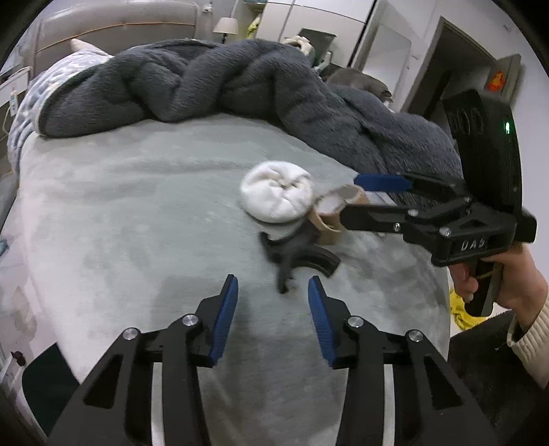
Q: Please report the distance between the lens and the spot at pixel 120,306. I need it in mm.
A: Approximately 105 mm.
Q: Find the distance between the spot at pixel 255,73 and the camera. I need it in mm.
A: Approximately 278 mm.
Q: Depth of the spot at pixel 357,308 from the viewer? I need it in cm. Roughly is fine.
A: Approximately 15 cm.
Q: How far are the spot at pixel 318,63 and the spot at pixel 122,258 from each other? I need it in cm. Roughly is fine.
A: Approximately 197 cm.
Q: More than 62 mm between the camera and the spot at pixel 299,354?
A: Yes.
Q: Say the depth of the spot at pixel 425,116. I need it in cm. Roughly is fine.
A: Approximately 285 cm.
